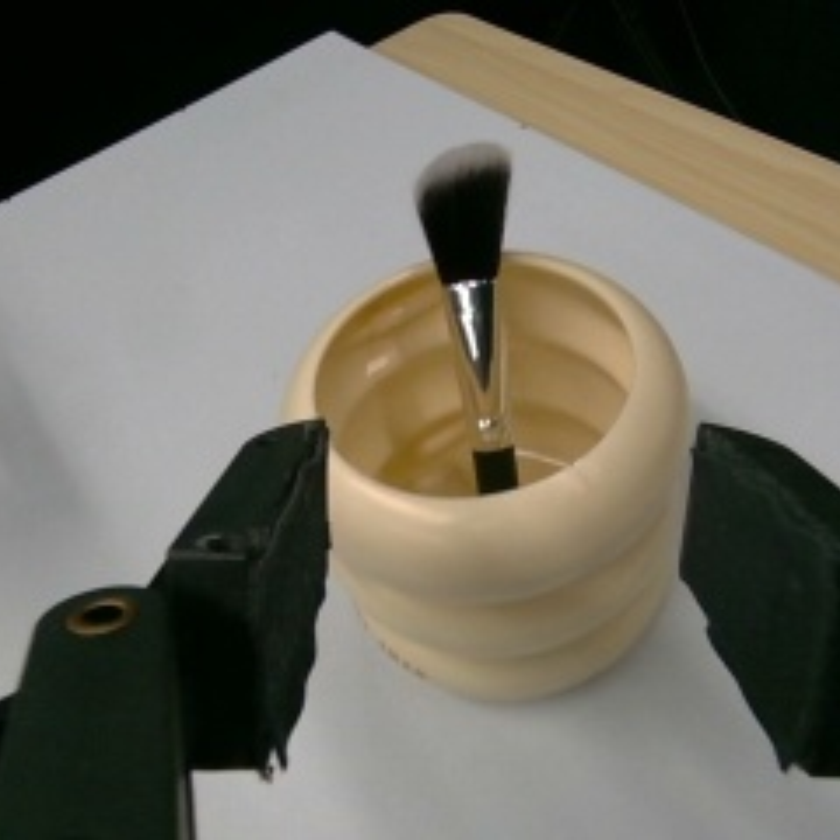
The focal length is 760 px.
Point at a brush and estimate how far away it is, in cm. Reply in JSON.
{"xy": [467, 176], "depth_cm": 19.0}
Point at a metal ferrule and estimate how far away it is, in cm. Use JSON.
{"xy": [474, 309], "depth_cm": 20.0}
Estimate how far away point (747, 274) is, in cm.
32.7
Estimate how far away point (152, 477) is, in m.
0.316
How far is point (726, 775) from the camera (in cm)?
20.8
